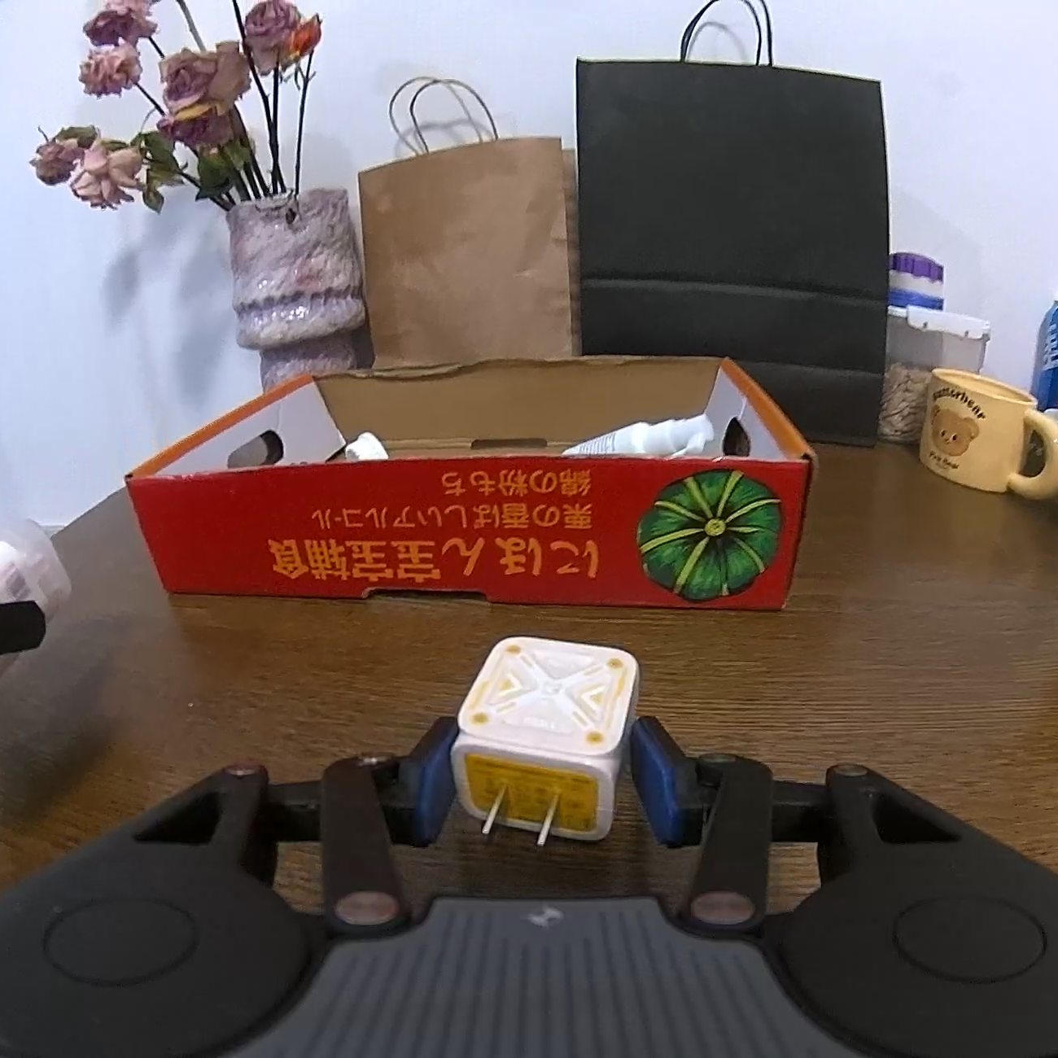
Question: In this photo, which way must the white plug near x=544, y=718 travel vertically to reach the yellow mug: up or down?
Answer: up

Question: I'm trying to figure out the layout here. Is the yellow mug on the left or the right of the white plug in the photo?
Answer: right

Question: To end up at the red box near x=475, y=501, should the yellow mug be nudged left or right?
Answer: left

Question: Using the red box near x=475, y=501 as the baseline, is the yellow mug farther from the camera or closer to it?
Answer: farther

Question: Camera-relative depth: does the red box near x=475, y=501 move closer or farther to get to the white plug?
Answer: closer

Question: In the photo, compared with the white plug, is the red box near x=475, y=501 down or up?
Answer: up

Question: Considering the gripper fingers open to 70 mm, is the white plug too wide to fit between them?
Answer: no

